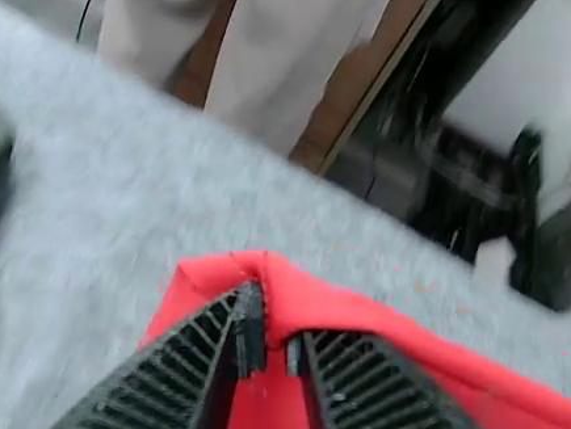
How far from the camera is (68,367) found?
0.972ft

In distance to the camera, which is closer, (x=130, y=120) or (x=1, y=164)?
(x=1, y=164)

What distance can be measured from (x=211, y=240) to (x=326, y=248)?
0.078 meters

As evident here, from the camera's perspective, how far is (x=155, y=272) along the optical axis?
0.346 m

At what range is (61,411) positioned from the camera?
28.3 cm

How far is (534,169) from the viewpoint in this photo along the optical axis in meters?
1.086

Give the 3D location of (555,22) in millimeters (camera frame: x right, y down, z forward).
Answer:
(478, -339, 1046)

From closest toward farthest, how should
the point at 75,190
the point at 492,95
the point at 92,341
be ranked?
the point at 92,341
the point at 75,190
the point at 492,95

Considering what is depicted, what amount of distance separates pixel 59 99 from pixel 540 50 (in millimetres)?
931

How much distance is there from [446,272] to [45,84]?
30.6 cm

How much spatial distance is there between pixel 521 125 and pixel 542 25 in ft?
0.599

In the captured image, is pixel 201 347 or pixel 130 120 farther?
pixel 130 120

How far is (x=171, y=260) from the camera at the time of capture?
1.164 ft

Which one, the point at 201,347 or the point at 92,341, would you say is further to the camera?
the point at 92,341

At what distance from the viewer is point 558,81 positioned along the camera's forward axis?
1051 mm

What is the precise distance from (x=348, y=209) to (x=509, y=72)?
0.829 meters

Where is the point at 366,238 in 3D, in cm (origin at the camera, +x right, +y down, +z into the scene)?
(5.7, 1.6, 41.7)

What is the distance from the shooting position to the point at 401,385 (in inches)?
3.83

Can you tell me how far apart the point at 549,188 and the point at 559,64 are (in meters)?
0.219

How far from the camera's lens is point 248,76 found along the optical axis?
2.088 ft

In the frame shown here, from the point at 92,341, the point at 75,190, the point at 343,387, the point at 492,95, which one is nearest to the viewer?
the point at 343,387

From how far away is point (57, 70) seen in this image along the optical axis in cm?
42.2

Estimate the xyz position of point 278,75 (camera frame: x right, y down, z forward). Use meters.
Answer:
(-0.007, -0.146, 0.622)
